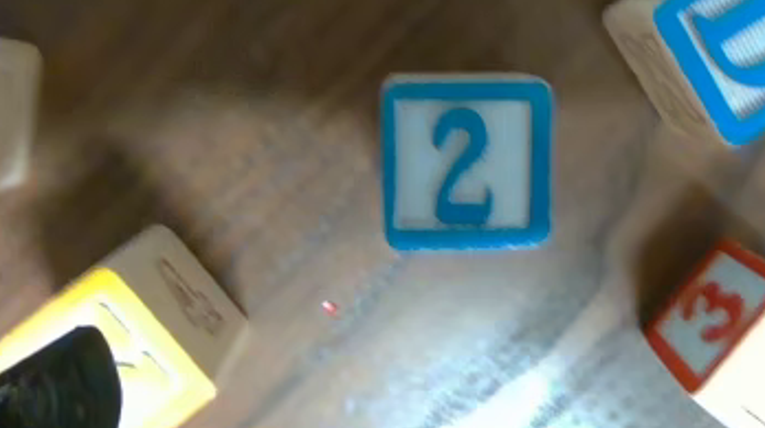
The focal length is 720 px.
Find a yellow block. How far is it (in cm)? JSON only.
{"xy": [168, 389], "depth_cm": 12.7}
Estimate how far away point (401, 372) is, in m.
0.161
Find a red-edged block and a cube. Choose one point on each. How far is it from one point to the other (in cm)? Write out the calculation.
Red-edged block: at (730, 330), depth: about 13.8 cm
Cube: at (467, 121), depth: about 12.6 cm
Offset in the image plane: about 6.6 cm
Depth offset = 13.8 - 12.6 = 1.2 cm
Total distance = sqrt(offset in the image plane^2 + depth offset^2) = sqrt(6.6^2 + 1.2^2) = 6.7 cm
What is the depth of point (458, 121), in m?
0.126
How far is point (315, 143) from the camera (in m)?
0.156
